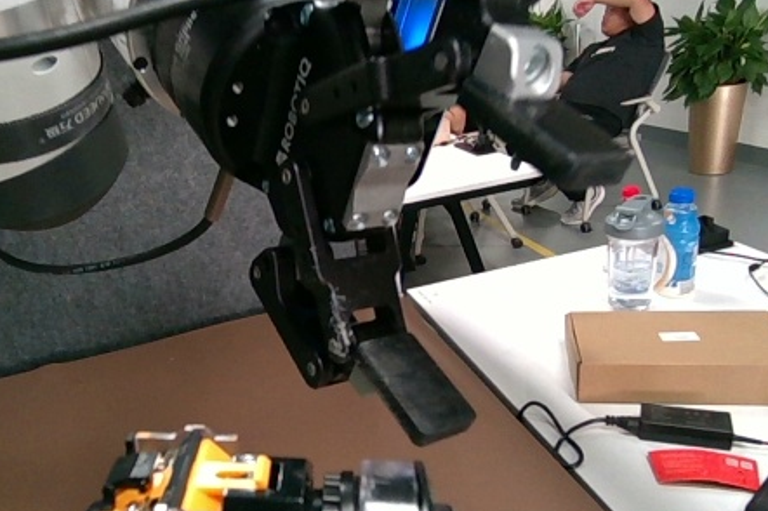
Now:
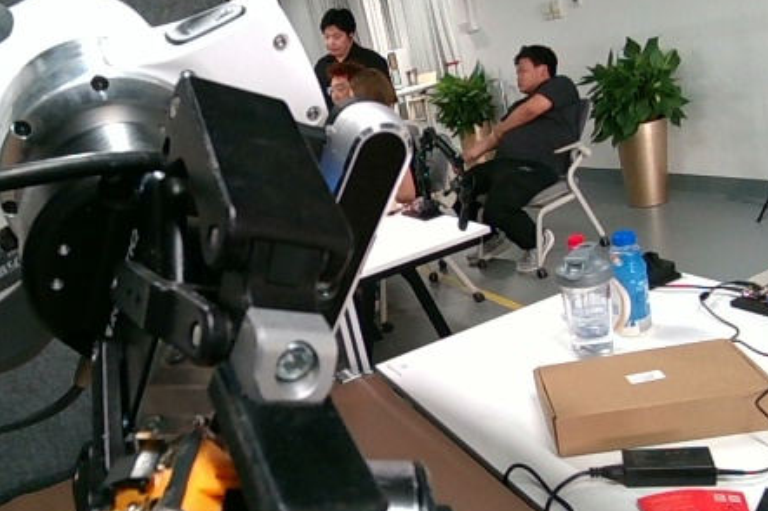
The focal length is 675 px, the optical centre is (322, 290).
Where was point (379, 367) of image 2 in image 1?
[410, 292]
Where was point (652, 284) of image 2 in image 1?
[702, 248]
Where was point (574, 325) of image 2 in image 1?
[614, 278]
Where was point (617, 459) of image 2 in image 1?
[635, 412]
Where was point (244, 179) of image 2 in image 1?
moved
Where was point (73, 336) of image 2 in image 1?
moved
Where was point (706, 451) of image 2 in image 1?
[727, 416]
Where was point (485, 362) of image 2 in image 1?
[517, 301]
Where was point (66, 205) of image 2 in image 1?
moved
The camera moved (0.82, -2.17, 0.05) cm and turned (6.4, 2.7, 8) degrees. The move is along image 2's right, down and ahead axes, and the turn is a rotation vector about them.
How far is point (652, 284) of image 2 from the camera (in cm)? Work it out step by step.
Match in image 1: (702, 248)
Lens distortion: small
With the camera's turn undone = (702, 248) rotated by (-6.4, -2.7, -8) degrees = (656, 275)
Parallax in y = 275 - 284 = -9 px, too small to triangulate
Estimated depth ≈ 140.4 cm
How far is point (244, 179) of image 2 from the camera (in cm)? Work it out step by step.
Match in image 1: it moved, so can't triangulate
Estimated depth ≈ 14.9 cm
